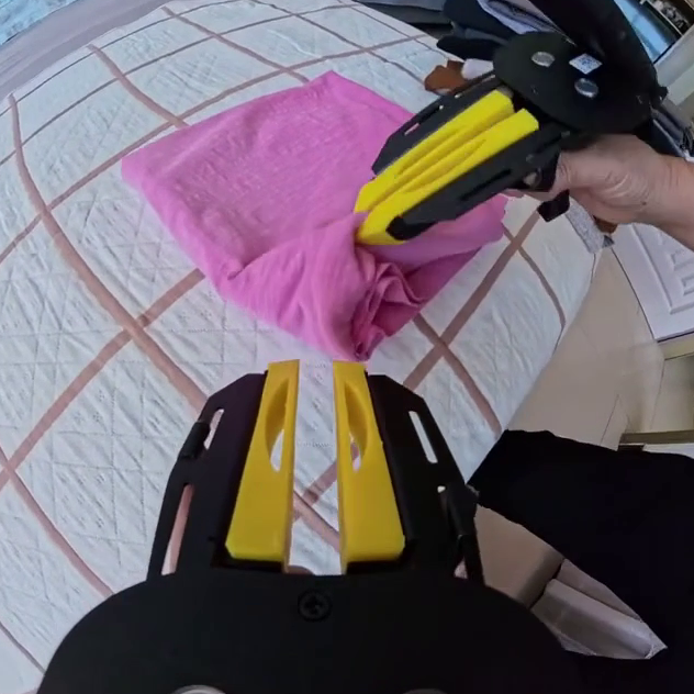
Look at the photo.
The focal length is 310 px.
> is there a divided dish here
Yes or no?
no
> Where in the image can you see a plain pink folded garment? Answer 'null' if you can't see it.
[265, 172]
> Locate a white quilted bed with one point. Answer 'null' if you can't see it.
[77, 360]
